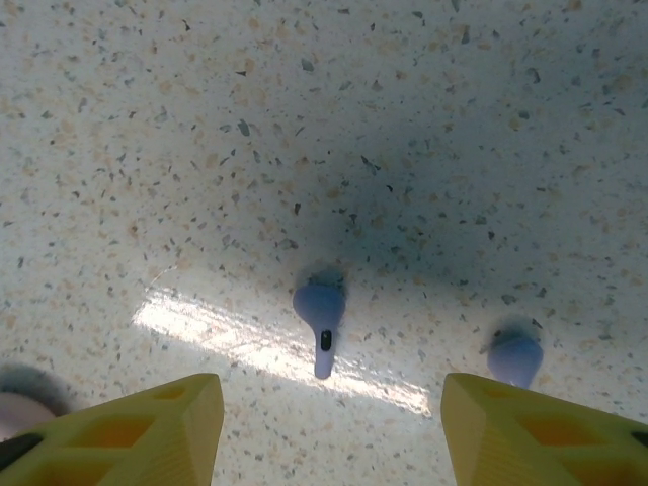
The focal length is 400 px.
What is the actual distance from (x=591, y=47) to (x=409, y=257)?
75mm

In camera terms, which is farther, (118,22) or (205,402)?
(118,22)

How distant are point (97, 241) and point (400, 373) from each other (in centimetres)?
11.2

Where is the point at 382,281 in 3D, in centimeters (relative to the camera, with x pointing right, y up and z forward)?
(1.8, -1.1, 12.6)

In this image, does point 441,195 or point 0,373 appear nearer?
point 441,195

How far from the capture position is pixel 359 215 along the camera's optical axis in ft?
0.403

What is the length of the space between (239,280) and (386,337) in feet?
0.170

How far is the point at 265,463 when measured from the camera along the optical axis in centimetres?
14.5

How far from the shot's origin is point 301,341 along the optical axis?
0.134 meters

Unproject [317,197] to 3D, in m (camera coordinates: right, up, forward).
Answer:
(-0.002, 0.015, 0.123)

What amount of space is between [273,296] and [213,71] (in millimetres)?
73

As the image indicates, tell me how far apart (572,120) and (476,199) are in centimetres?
3.3

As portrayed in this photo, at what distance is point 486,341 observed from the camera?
12.6 cm

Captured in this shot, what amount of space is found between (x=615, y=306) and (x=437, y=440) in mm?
71

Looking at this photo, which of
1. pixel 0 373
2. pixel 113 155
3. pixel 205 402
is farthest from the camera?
pixel 0 373

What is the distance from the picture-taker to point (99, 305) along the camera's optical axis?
0.461 ft

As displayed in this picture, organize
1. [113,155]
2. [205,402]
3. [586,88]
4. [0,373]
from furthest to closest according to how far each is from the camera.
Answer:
[0,373] → [113,155] → [586,88] → [205,402]

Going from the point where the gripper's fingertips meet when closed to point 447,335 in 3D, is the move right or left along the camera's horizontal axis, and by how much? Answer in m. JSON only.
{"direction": "right", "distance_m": 0.038}

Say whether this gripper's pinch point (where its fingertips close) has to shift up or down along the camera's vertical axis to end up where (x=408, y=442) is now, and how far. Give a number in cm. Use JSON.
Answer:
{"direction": "down", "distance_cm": 3.3}

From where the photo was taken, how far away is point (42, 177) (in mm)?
133

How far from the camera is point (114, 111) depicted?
0.126 metres

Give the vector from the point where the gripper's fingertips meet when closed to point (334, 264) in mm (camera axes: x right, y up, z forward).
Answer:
(2, 29, 34)

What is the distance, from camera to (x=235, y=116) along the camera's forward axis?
0.121m

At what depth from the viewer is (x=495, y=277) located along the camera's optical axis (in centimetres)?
12.1

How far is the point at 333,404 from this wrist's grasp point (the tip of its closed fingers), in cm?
4.8

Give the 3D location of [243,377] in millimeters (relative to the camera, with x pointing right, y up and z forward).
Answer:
(-29, -46, 139)

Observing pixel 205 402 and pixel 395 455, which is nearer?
pixel 205 402
